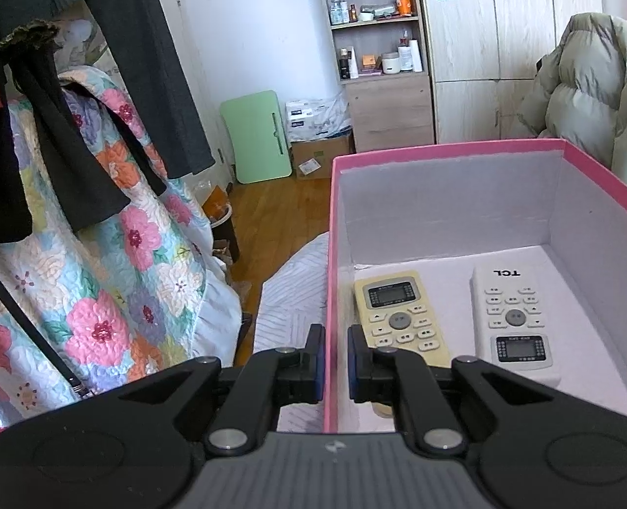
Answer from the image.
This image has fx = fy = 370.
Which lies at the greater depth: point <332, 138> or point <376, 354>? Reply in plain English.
I'd go with point <332, 138>.
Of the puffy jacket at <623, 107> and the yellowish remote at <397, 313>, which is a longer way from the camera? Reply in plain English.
The puffy jacket is further.
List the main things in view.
Two remotes, pink-rimmed box, floral quilt, dark clothes, puffy jacket, green folded board, cardboard box, shelves, cabinets, black gripper
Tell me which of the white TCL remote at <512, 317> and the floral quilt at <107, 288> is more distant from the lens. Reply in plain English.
The floral quilt lies farther out.
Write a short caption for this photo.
A black gripper faces a pink-rimmed box holding two remote controls in a cluttered bedroom.
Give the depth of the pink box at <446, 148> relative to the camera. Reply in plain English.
I'd estimate 26.2 cm.
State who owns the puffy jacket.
The photo can't show who owns the puffy jacket.
